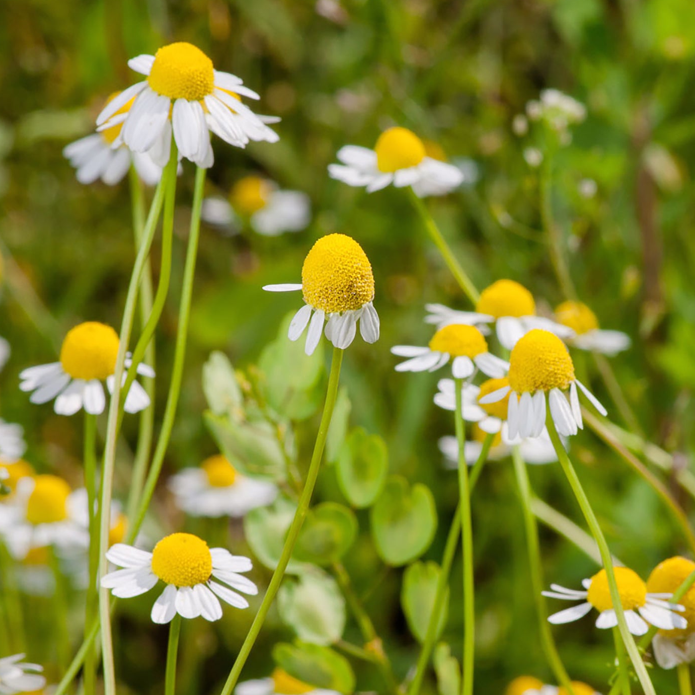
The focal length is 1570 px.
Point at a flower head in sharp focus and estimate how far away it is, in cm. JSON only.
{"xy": [183, 106], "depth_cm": 18.8}
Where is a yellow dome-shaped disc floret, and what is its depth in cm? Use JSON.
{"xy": [337, 276], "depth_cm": 16.6}
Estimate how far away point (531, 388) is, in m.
0.179
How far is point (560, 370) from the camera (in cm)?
17.9
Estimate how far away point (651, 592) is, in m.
0.197
